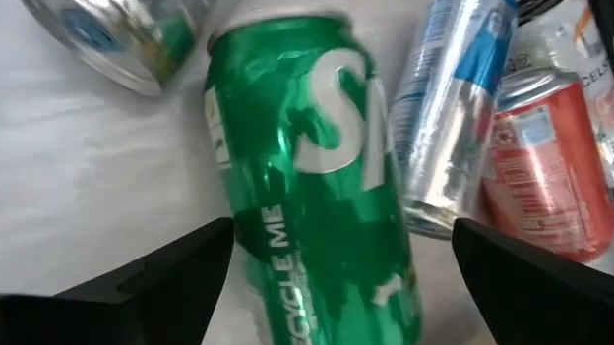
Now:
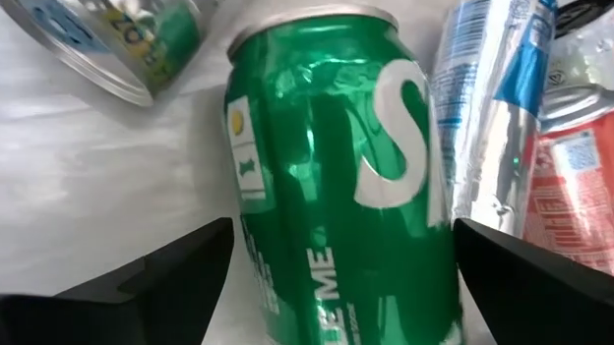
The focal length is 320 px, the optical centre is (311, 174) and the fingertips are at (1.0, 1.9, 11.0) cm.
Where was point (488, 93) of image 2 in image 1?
[449, 74]
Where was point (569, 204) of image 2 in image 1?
[530, 174]
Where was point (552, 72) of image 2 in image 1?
[519, 56]
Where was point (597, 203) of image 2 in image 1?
[555, 172]
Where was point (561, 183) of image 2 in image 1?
[523, 155]
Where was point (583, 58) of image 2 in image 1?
[545, 42]
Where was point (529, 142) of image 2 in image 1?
[484, 117]
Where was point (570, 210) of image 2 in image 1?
[531, 179]
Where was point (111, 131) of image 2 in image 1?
[126, 119]
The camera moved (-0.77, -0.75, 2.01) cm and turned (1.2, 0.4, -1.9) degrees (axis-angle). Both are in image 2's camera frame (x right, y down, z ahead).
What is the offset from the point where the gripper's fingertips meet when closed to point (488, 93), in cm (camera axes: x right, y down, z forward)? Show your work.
Match in image 1: (449, 74)
Lens distortion: small
Corrected for the turn = (449, 74) rotated by (-1.2, -0.4, 1.9) degrees = (449, 86)
Disparity in x = 449 − 488 = -39 px
Pixels from centre = 449 − 311 = 138 px
Depth = (focal length × move right − pixels from centre × move ahead) ÷ disparity = (320 × (-0.77) − 138 × 2.01) ÷ (-39) = (-246.4 − 277.38) ÷ (-39) = -523.78 ÷ (-39) = 13.4 cm
Right of the camera = (x − centre x) × depth ÷ focal length = (488 − 311) × 13.4 ÷ 320 = 7.4 cm
Down from the camera = (y − centre y) × depth ÷ focal length = (93 − 174) × 13.4 ÷ 320 = -3.4 cm
Offset = (right, down, depth) − fingertips = (7.4, -3.4, 13.4) − (1.0, 1.9, 11.0) = (6.4, -5.3, 2.4) cm
If I closed now, would that point be between the fingertips? no
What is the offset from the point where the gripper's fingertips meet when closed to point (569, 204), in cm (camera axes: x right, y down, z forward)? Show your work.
Match in image 1: (530, 174)
Lens distortion: small
Corrected for the turn = (530, 174) rotated by (-1.2, -0.4, 1.9) degrees = (527, 188)
Disparity in x = 527 − 569 = -42 px
Pixels from centre = 527 − 311 = 216 px
Depth = (focal length × move right − pixels from centre × move ahead) ÷ disparity = (320 × (-0.77) − 216 × 2.01) ÷ (-42) = (-246.4 − 434.16) ÷ (-42) = -680.56 ÷ (-42) = 16.2 cm
Right of the camera = (x − centre x) × depth ÷ focal length = (569 − 311) × 16.2 ÷ 320 = 13.1 cm
Down from the camera = (y − centre y) × depth ÷ focal length = (204 − 174) × 16.2 ÷ 320 = 1.5 cm
Offset = (right, down, depth) − fingertips = (13.1, 1.5, 16.2) − (1.0, 1.9, 11.0) = (12.1, -0.4, 5.2) cm
If I closed now, would that point be between the fingertips? no
